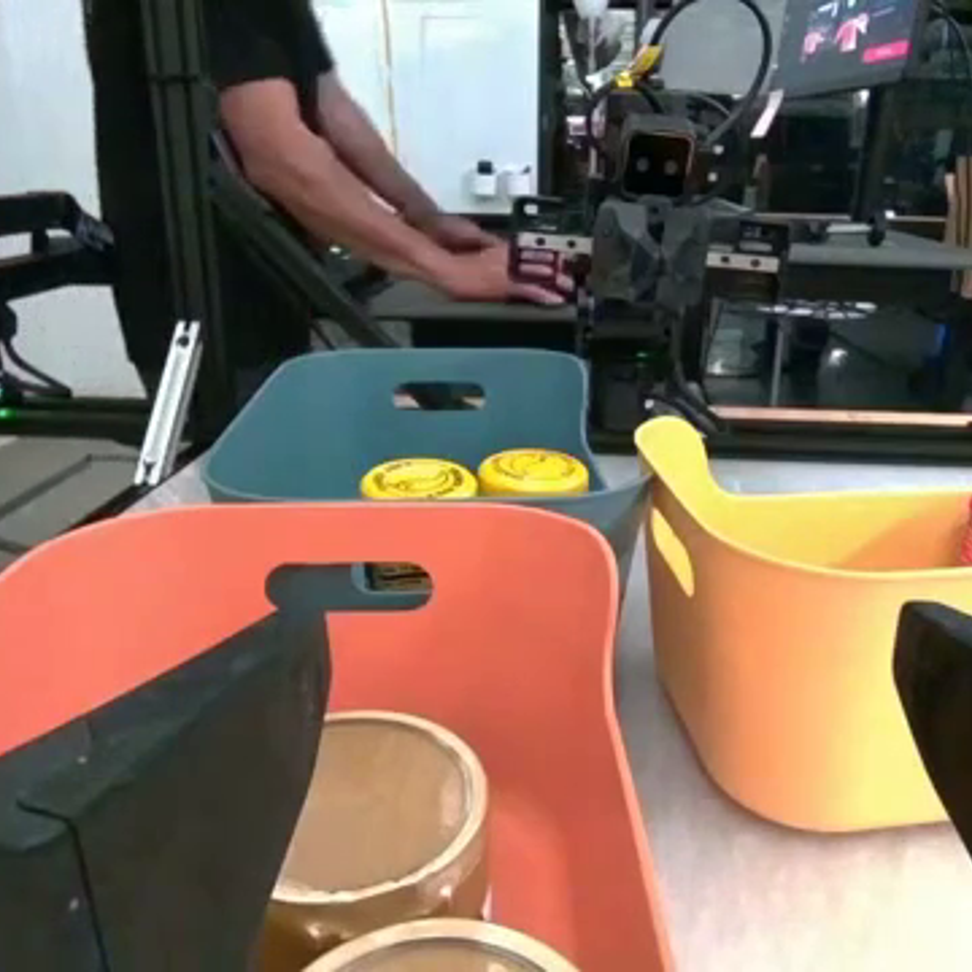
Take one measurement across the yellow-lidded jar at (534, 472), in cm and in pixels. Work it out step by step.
Physical size ≈ 4.7 cm
Edge pixels: (479, 472), (587, 472)
Size in the image = 587 − 479 = 108 px
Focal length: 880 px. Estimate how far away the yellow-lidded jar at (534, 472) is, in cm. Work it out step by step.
Distance from the camera = focal length × physical size ÷ size in the image = 880 × 4.7 ÷ 108 = 38.3 cm
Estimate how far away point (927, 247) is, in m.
1.210
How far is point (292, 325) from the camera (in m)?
0.872
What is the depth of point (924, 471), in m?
0.740
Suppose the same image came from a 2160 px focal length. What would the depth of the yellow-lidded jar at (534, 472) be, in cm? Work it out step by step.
Distance from the camera = focal length × physical size ÷ size in the image = 2160 × 4.7 ÷ 108 = 94.0 cm
